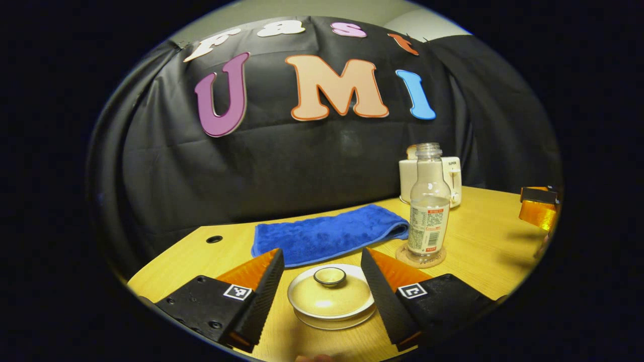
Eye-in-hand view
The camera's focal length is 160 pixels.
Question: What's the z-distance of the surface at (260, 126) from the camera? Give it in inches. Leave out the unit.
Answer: 17.6

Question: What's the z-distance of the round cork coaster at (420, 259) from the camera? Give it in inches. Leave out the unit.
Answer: 7.3

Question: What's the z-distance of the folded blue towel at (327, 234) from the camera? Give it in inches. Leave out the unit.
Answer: 11.9

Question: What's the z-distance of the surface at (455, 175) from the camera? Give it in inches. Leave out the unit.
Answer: 13.4

